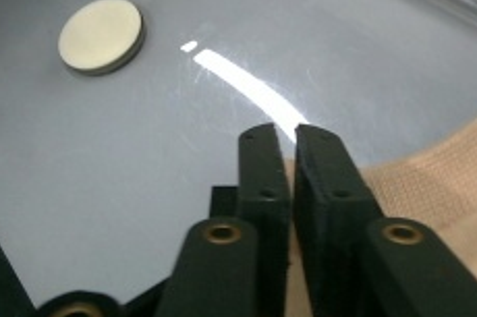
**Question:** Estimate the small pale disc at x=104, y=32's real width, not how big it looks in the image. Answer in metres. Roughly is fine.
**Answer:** The small pale disc at x=104, y=32: about 0.03 m.

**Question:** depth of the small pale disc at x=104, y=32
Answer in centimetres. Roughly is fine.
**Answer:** Roughly 18 cm from the viewpoint.

